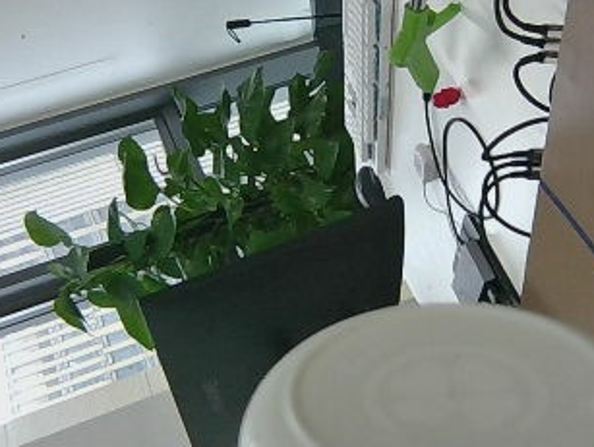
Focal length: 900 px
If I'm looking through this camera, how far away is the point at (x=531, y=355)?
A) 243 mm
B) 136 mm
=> B)
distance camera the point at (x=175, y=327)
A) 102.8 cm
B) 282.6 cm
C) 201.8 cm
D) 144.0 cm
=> A)
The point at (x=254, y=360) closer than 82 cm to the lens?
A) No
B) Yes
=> A)
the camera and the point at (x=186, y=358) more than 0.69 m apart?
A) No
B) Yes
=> B)
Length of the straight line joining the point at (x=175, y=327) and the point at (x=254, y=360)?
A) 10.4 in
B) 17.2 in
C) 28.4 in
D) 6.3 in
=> D)
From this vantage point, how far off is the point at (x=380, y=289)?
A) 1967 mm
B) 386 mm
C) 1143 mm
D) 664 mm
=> C)
